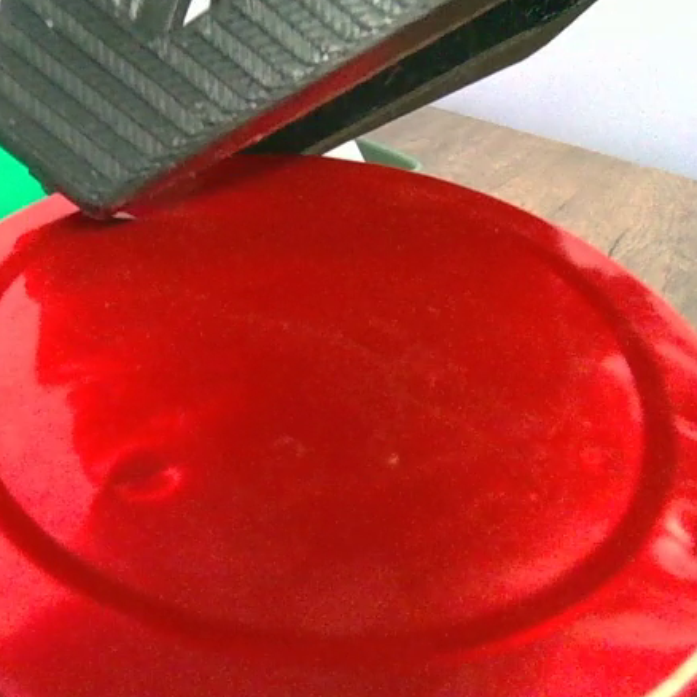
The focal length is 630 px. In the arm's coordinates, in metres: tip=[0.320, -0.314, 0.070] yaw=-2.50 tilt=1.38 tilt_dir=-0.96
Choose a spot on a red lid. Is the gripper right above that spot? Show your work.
Red lid: at (358, 428)
Where the gripper would land: (268, 578)
Gap right in the picture ≈ 0.000 m
Gap up in the picture ≈ -0.024 m (measured parallel to the ground, though from here the point appears above the landing spot)
Picture right, in the arm's axes = (cos(yaw), sin(yaw)) = (cos(-2.50), sin(-2.50)) = (-0.801, -0.598)
Picture up, in the arm's axes = (-sin(yaw), cos(yaw)) = (0.598, -0.801)
Move = gap right × picture right + gap up × picture up = 0.000 × (-0.801, -0.598) + (-0.024) × (0.598, -0.801) = (-0.014, 0.019) m
Goal = tip + move = (0.320, -0.314) + (-0.014, 0.019) = (0.306, -0.295) m
Distance to move = √((-0.014)² + 0.019²) = 0.024 m
Lined up (within 0.02 m)? 0.024 ≥ 0.02, so no
